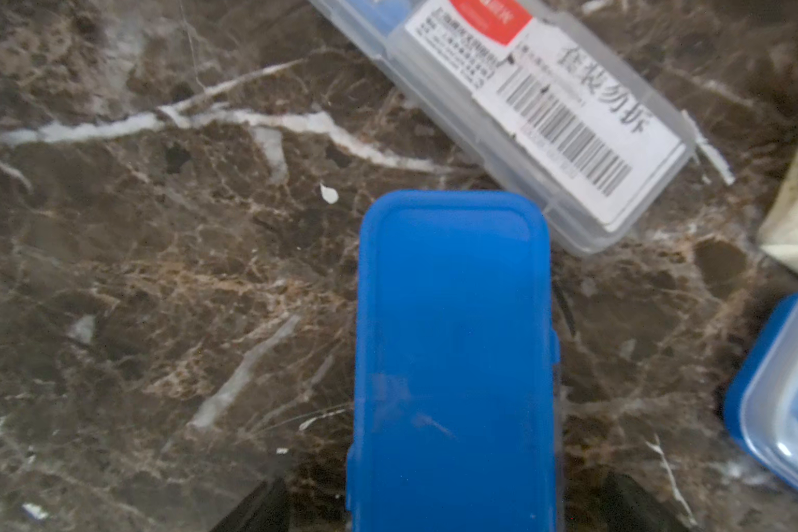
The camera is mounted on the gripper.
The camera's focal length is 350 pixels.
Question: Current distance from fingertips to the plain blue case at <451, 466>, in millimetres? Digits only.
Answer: 21

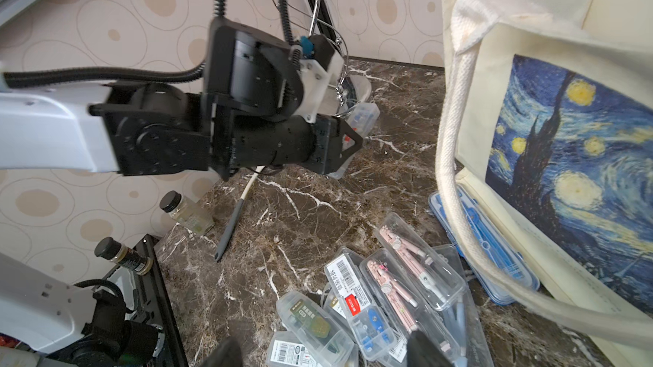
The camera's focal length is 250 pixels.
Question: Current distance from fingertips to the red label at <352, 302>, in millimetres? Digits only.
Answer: 230

